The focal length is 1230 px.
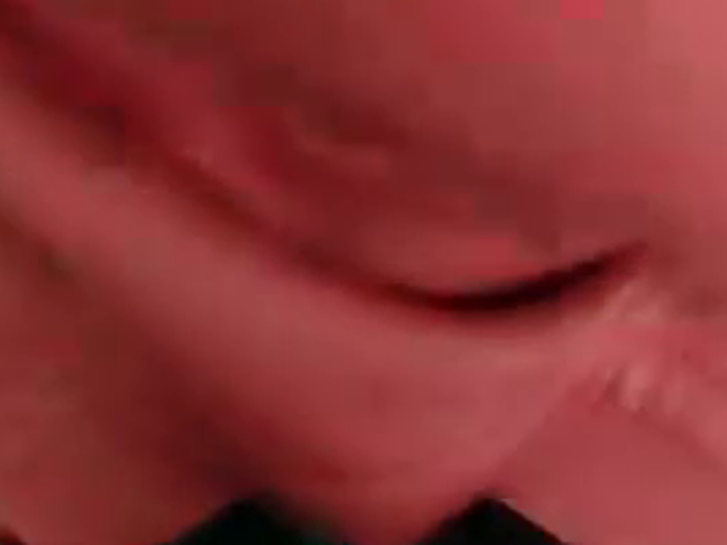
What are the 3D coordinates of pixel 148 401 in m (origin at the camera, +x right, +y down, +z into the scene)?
(-0.022, 0.013, 0.128)

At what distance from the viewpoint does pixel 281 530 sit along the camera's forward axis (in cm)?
11.9

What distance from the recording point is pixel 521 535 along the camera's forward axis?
11.8 cm

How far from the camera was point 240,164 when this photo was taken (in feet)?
0.394

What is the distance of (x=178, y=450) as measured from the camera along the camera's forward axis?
0.129 metres

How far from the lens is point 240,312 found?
0.118 meters

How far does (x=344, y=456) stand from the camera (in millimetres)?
123

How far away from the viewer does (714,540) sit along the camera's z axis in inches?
5.31

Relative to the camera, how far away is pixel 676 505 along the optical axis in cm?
13.4

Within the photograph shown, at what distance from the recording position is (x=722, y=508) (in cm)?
13.5
